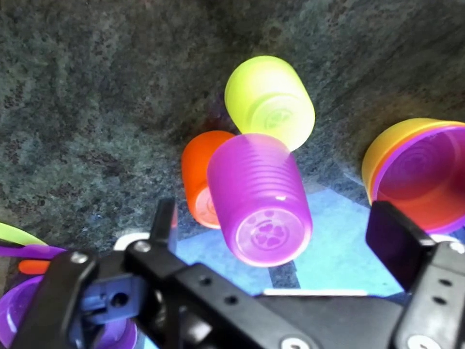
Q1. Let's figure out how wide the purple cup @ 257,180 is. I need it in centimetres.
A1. roughly 6.1 centimetres

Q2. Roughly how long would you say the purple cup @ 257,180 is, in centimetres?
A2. It's about 10.1 centimetres long.

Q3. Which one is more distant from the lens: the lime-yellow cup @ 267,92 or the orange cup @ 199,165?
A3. The orange cup.

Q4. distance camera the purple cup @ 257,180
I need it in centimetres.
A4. Roughly 23.1 centimetres.

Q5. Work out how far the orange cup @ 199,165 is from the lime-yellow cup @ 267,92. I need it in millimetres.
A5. Roughly 93 millimetres.

